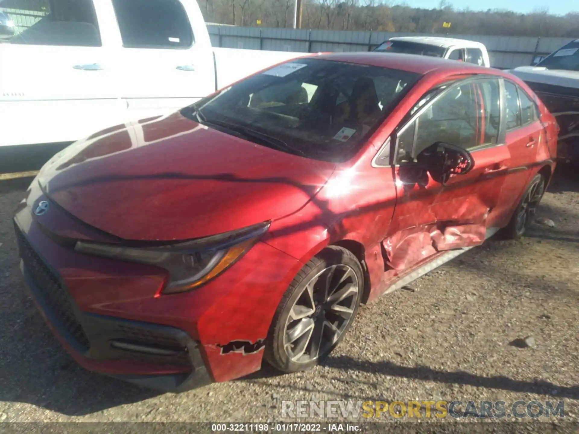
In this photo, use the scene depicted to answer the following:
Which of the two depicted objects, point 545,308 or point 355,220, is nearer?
point 355,220

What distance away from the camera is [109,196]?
2250 mm

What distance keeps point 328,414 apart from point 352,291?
0.70 meters

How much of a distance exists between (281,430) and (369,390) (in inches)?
22.3

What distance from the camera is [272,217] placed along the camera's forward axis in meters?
2.17

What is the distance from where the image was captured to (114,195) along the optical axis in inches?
88.7

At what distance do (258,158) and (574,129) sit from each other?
18.1ft

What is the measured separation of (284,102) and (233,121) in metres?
0.44

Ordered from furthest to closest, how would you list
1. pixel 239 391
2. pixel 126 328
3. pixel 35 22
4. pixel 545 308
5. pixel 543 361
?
1. pixel 35 22
2. pixel 545 308
3. pixel 543 361
4. pixel 239 391
5. pixel 126 328

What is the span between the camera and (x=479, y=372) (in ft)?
8.93

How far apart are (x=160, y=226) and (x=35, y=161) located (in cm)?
443

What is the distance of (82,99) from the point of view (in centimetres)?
483

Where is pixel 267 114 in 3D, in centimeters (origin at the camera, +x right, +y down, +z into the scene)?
(-15, -71, 317)

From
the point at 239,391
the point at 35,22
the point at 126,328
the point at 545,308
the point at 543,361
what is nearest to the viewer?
the point at 126,328

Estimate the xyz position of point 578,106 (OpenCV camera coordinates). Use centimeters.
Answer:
(392, -150, 620)

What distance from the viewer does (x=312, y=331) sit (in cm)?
257

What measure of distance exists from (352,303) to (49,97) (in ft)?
12.4

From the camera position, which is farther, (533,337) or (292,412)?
(533,337)

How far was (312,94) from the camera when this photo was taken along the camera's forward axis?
3293mm

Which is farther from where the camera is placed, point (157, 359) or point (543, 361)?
point (543, 361)

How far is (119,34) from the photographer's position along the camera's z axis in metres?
4.96

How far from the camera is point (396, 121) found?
2.78 meters

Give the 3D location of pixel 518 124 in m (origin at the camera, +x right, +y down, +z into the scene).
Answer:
(1.98, -0.80, 3.95)
